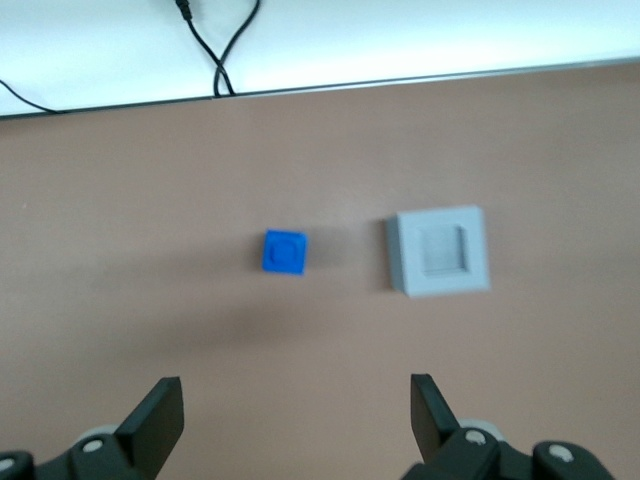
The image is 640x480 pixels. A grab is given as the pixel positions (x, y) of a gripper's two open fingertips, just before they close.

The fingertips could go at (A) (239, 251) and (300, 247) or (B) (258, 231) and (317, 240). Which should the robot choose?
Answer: B

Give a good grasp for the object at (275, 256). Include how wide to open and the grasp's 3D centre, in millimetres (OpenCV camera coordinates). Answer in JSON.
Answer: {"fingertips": [[257, 248], [314, 255]], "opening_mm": 69, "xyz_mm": [-47, 14, 469]}

